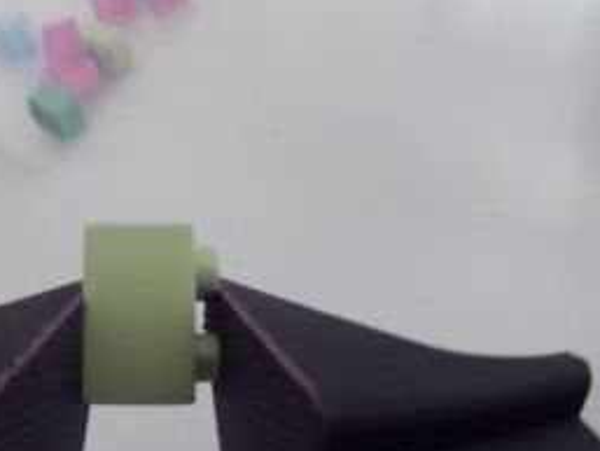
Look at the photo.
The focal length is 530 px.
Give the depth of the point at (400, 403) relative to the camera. 1.8 inches
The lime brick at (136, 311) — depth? 3.6 inches
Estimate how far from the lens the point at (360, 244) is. 11.8 inches
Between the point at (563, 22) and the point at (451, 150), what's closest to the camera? The point at (451, 150)
